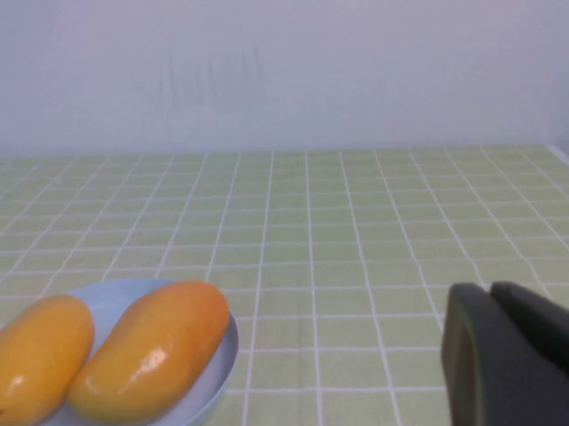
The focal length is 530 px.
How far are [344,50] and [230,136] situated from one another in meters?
0.190

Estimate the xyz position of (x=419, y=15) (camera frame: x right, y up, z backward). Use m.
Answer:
(0.175, 0.251, -0.663)

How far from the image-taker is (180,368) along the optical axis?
322 mm

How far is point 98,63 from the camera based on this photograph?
704 millimetres

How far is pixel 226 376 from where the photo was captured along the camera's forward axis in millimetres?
353

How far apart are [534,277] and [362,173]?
26.1 cm

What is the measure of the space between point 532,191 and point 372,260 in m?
0.250

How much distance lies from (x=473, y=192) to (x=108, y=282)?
414mm

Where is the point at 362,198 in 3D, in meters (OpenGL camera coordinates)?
(0.097, 0.024, -0.609)

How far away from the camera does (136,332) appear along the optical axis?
328 mm

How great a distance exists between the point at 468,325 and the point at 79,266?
45.0 cm

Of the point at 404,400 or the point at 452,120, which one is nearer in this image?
the point at 404,400

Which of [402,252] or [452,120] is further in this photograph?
[452,120]

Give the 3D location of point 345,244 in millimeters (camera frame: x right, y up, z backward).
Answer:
(66, -25, -518)

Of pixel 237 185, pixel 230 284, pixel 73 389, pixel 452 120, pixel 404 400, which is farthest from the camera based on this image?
pixel 452 120

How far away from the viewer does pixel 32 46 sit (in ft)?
2.281

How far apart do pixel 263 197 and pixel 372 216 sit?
128 millimetres

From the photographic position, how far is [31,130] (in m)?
0.750

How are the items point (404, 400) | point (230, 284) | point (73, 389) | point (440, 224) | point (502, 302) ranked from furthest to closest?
point (440, 224) → point (230, 284) → point (404, 400) → point (73, 389) → point (502, 302)

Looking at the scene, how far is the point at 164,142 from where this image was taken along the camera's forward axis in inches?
29.60

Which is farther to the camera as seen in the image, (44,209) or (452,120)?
(452,120)

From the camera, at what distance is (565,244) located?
511 mm

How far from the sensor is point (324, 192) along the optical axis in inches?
24.61
